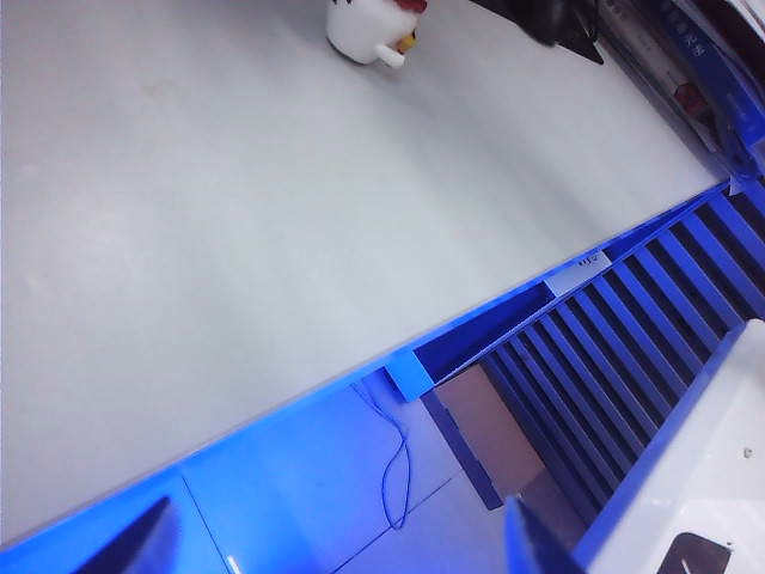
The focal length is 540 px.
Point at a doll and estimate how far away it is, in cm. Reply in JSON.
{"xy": [365, 26], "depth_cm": 29.5}
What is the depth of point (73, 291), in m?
0.171
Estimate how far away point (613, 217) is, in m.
0.402
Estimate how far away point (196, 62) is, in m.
0.256
